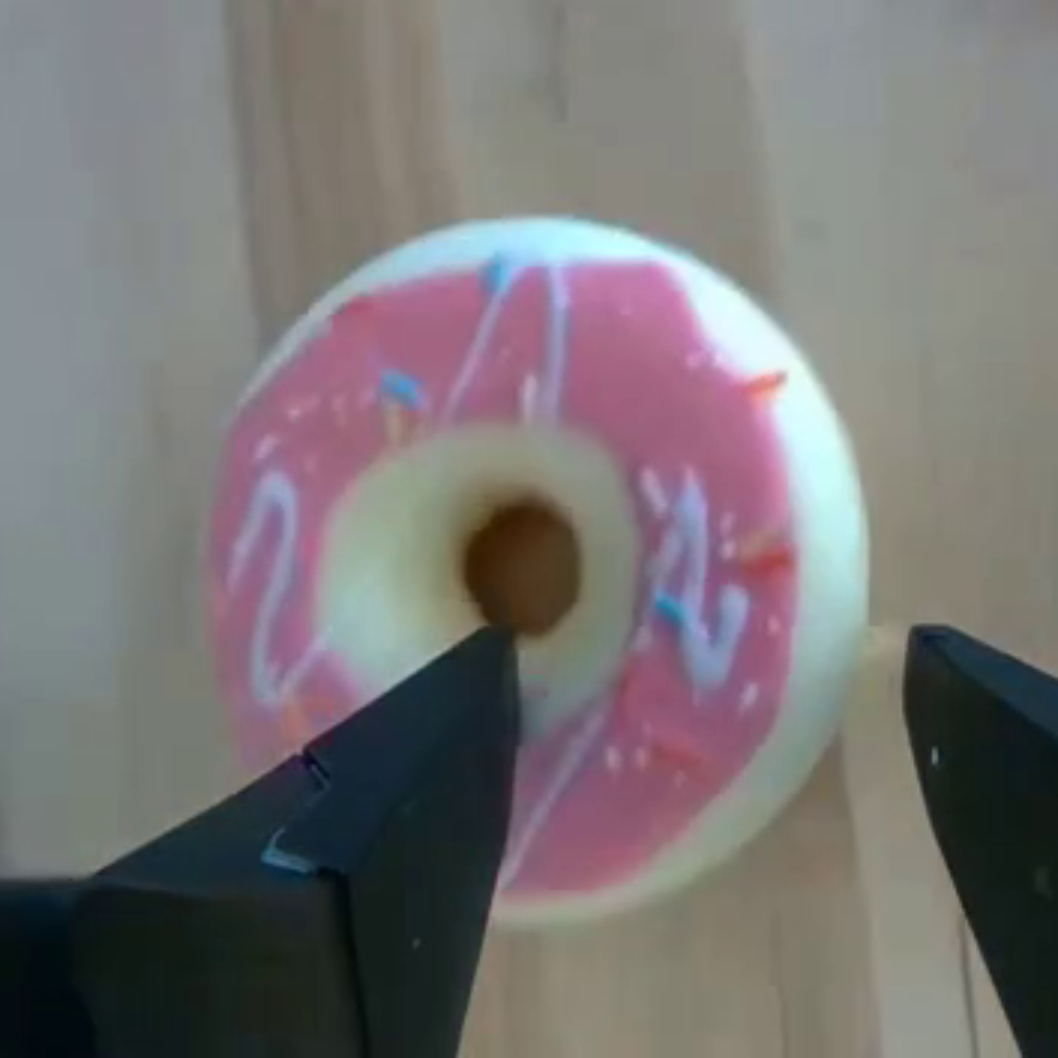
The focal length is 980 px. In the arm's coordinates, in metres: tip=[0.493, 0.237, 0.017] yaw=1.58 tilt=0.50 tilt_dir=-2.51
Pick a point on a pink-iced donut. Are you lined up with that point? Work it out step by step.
Pink-iced donut: at (675, 460)
Going straight down, the gripper lands at: (734, 686)
Offset right in the picture ≈ -0.005 m
Offset up in the picture ≈ 0.024 m
Picture right, in the arm's axes = (cos(yaw), sin(yaw)) = (cos(1.58), sin(1.58)) = (-0.009, 1.000)
Picture up, in the arm's axes = (-sin(yaw), cos(yaw)) = (-1.000, -0.009)
Move = offset right × picture right + offset up × picture up = -0.005 × (-0.009, 1.000) + 0.024 × (-1.000, -0.009) = (-0.024, -0.005) m
Goal = tip + move = (0.493, 0.237) + (-0.024, -0.005) = (0.469, 0.232) m
Distance to move = √((-0.024)² + (-0.005)²) = 0.025 m
Lined up (within 0.02 m)? 0.025 ≥ 0.02, so no
